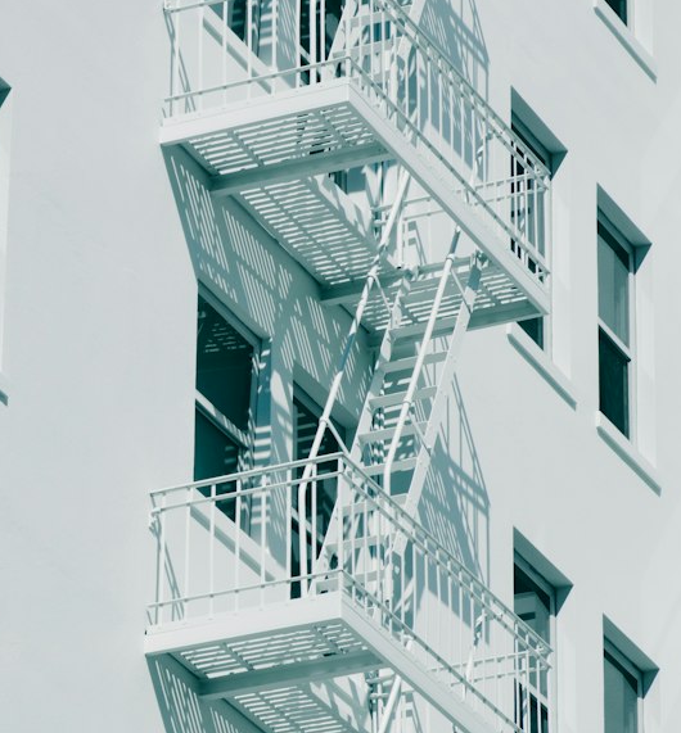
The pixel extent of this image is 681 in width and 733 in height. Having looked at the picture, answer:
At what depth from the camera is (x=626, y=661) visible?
1223 inches

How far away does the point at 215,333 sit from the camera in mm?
25191

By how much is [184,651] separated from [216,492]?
2.15 m

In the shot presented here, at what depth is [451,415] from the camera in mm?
28294

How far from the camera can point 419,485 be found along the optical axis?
1000 inches

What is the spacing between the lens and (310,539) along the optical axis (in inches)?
1033

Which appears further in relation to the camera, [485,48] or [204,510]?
[485,48]

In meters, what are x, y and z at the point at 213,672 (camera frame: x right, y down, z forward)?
(-0.91, 2.19, 23.32)

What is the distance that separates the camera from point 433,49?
26818mm

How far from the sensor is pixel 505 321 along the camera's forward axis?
2749cm

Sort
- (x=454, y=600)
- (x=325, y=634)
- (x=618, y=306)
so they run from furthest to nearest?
1. (x=618, y=306)
2. (x=454, y=600)
3. (x=325, y=634)

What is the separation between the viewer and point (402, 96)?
28.6 metres

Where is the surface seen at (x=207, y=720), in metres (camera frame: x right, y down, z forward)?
(-0.95, 2.54, 23.40)

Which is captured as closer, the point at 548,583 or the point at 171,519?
the point at 171,519

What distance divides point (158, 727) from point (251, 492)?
1.87 m

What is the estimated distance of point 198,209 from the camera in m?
24.9

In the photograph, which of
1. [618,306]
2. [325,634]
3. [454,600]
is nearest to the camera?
[325,634]

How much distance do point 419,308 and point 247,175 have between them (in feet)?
8.57

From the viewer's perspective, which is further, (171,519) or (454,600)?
(454,600)

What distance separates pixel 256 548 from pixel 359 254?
298cm

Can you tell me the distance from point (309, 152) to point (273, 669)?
4.20 m

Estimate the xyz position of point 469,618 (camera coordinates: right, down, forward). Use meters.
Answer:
(1.10, 2.15, 27.89)

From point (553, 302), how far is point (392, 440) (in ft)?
19.7
